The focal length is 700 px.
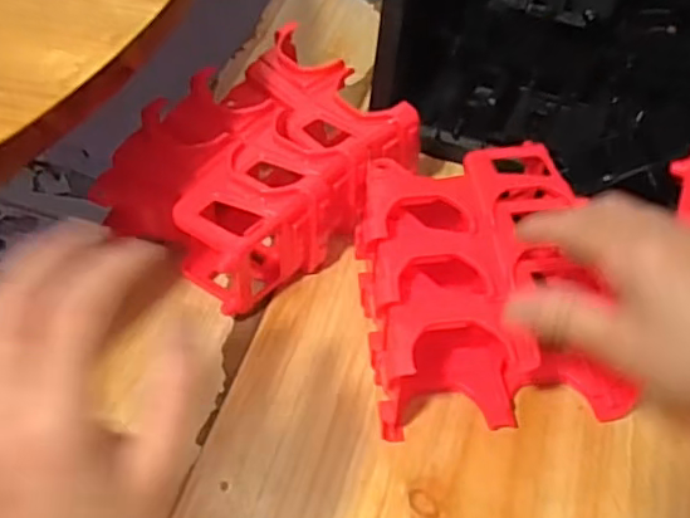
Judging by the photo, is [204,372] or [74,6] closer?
[74,6]

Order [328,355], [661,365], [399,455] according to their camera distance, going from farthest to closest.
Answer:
[328,355]
[399,455]
[661,365]

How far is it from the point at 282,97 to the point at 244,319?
17.5 centimetres

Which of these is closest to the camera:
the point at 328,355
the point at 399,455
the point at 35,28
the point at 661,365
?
the point at 661,365

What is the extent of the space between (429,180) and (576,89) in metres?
0.19

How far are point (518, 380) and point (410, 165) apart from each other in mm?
177

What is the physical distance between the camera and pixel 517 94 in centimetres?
58.4

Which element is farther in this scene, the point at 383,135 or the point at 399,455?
the point at 383,135

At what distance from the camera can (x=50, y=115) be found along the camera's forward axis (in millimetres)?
335

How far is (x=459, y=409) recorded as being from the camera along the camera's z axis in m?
0.44

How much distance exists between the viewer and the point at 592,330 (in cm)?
30.9

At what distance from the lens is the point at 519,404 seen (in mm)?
451

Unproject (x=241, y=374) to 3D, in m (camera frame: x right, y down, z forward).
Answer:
(-0.066, 0.074, 0.449)

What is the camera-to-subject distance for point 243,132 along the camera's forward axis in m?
0.49

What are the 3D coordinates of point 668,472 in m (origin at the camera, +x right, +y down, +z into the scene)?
(0.197, 0.130, 0.428)

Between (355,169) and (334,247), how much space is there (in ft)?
0.23

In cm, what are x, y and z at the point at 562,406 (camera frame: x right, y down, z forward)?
(14.0, 9.5, 45.3)

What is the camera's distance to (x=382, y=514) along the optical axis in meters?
0.40

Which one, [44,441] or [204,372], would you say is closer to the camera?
[44,441]

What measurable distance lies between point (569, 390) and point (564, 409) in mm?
13

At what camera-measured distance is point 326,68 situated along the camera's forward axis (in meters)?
0.55

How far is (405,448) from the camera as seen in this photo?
425mm

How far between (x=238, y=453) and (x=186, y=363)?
68 mm
